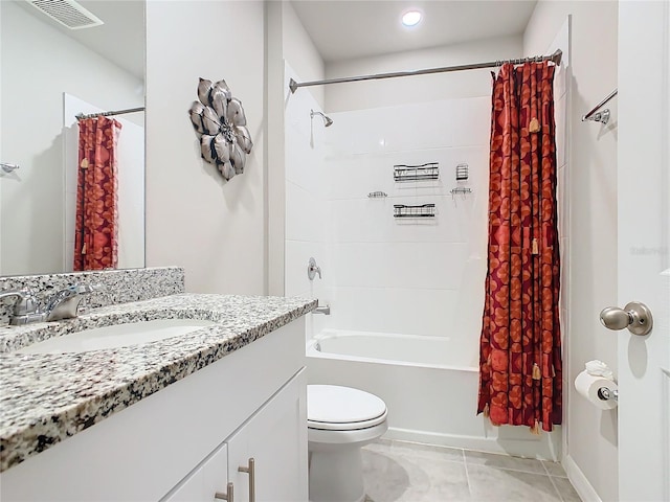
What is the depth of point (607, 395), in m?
1.302
